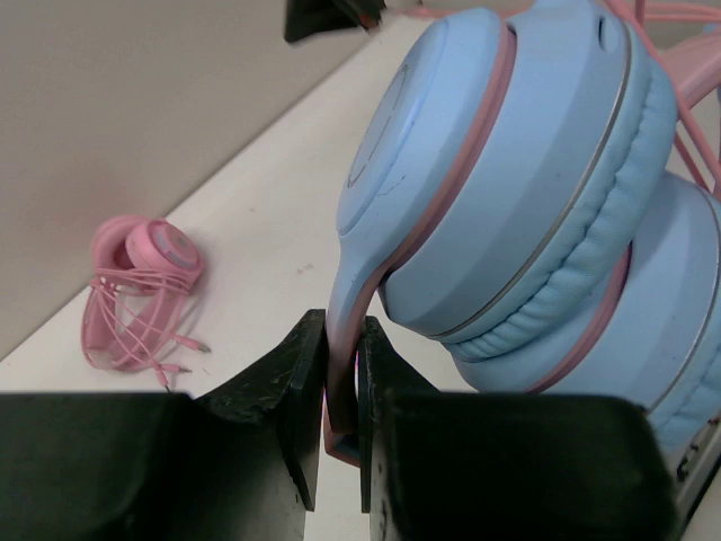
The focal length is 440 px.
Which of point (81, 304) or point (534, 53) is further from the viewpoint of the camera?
point (81, 304)

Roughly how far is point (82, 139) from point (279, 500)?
27.40 inches

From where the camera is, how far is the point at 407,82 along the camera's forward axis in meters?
0.097

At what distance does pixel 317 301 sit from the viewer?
21.47 inches

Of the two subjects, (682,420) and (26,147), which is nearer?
(682,420)

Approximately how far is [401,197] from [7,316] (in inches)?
30.42

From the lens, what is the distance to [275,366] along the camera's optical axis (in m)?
0.096

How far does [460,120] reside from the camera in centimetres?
8.4

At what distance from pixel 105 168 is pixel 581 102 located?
71.6 centimetres

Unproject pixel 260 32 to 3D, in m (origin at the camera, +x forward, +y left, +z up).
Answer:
(0.714, 0.162, 0.395)

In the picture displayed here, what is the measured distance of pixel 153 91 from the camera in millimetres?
645

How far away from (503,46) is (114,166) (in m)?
0.704

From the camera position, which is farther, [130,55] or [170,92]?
[170,92]

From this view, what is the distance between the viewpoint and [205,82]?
0.692 meters

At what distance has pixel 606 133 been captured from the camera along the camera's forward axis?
0.259 feet

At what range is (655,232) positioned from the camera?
9.6 centimetres

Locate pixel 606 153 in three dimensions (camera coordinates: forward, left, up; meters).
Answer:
(0.080, -0.045, 0.022)

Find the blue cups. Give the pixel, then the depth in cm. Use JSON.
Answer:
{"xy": [530, 192], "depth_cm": 8.2}
